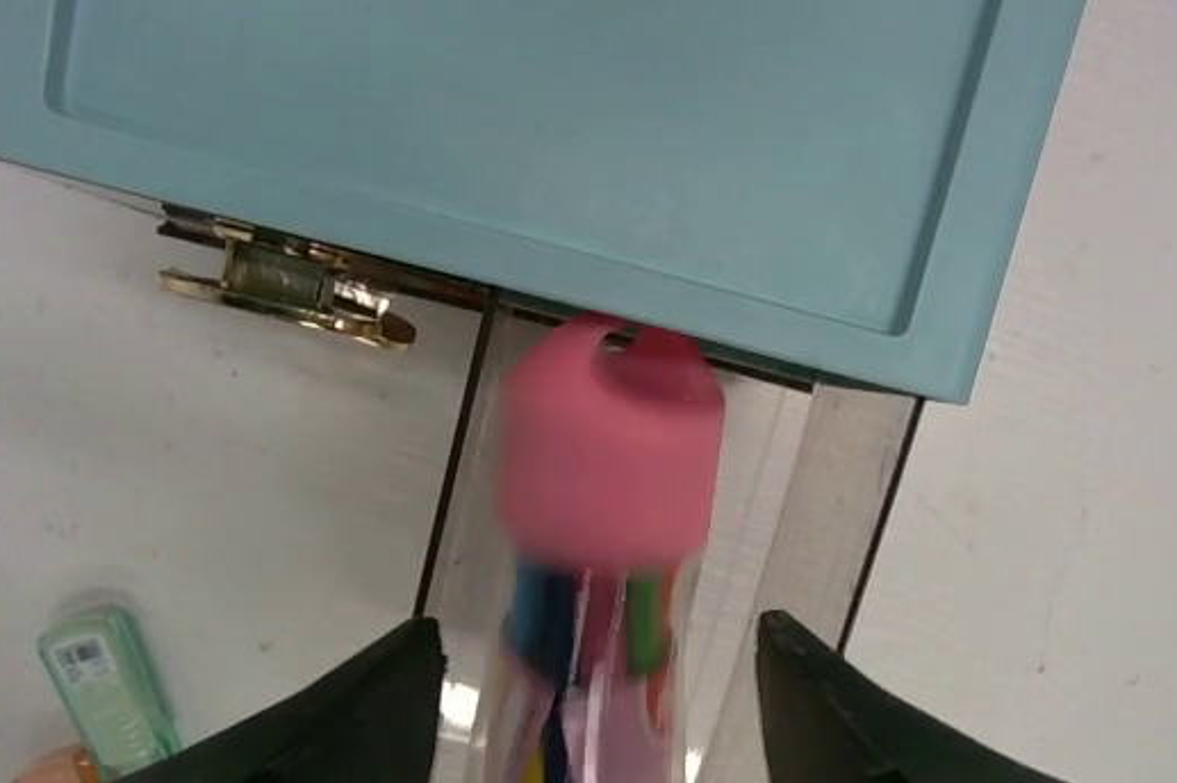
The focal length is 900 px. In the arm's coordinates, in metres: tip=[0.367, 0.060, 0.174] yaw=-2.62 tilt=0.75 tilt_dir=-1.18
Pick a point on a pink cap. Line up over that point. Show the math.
Pink cap: at (613, 431)
Spot straight below the gripper: (591, 609)
Gap right in the image: about 0.004 m
Gap up in the image: about 0.032 m
Image right, in the arm's axes = (cos(yaw), sin(yaw)) = (cos(-2.62), sin(-2.62)) = (-0.867, -0.498)
Image up, in the arm's axes = (-sin(yaw), cos(yaw)) = (0.498, -0.867)
Move = gap right * image right + gap up * image up = 0.004 * (-0.867, -0.498) + 0.032 * (0.498, -0.867) = (0.012, -0.030) m
Target = tip + move = (0.367, 0.060) + (0.012, -0.030) = (0.379, 0.030) m
Distance to move = sqrt(0.012^2 + (-0.030)^2) = 0.032 m
Already lined up (within 0.02 m)? 0.032 >= 0.02, so no
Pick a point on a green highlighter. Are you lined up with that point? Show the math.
Green highlighter: at (96, 658)
Spot straight below the gripper: (591, 609)
Gap right in the image: about -0.145 m
Gap up in the image: about -0.039 m
Image right, in the arm's axes = (cos(yaw), sin(yaw)) = (cos(-2.62), sin(-2.62)) = (-0.867, -0.498)
Image up, in the arm's axes = (-sin(yaw), cos(yaw)) = (0.498, -0.867)
Move = gap right * image right + gap up * image up = -0.145 * (-0.867, -0.498) + (-0.039) * (0.498, -0.867) = (0.106, 0.106) m
Target = tip + move = (0.367, 0.060) + (0.106, 0.106) = (0.473, 0.166) m
Distance to move = sqrt(0.106^2 + 0.106^2) = 0.150 m
Lined up (within 0.02 m)? 0.150 >= 0.02, so no
